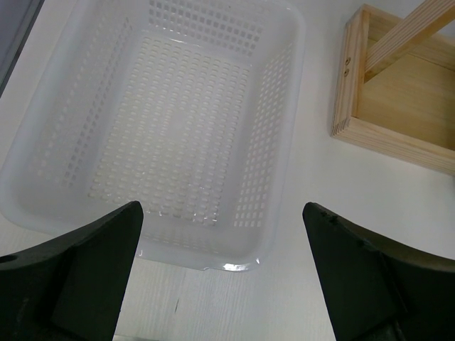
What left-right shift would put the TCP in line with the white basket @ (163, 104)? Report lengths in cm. 9.3 centimetres to the left
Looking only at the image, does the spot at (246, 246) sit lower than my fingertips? yes
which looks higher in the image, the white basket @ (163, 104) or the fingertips the white basket @ (163, 104)
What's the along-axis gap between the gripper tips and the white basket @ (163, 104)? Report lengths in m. 0.253 metres
